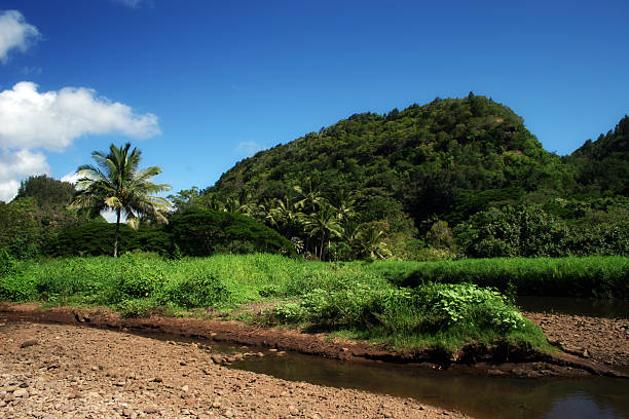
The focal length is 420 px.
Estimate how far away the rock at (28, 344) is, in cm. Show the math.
Edge pixels: (20, 345), (38, 341)
Physical span ≈ 36.9 cm
Apparent span = sqrt((38 - 20)^2 + (345 - 341)^2) = 18 px
Depth = focal length * physical span / apparent span = 420 * 36.9 / 18 = 861.0 cm
